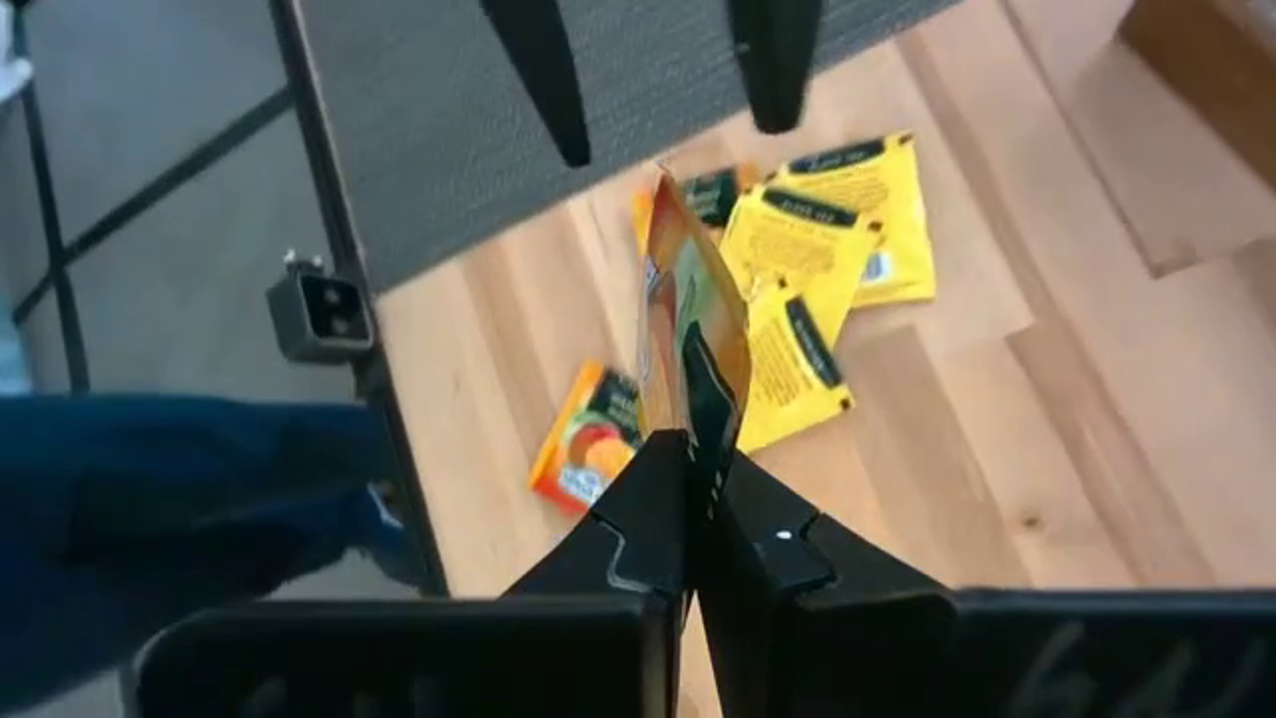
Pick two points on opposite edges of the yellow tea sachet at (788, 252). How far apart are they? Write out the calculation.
Real size ≈ 6.5 cm
Opposite edges: (728, 226), (858, 284)
Size in pixels = √((858 − 728)² + (284 − 226)²) = 142 px
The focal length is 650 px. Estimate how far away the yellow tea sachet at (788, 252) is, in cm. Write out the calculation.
Distance = focal length × real size ÷ size in pixels = 650 × 6.5 ÷ 142 = 29.8 cm
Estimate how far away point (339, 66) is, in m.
0.423
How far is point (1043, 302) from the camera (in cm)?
26.9
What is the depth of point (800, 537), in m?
0.070
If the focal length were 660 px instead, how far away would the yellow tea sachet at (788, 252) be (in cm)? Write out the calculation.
Distance = focal length × real size ÷ size in pixels = 660 × 6.5 ÷ 142 = 30.2 cm
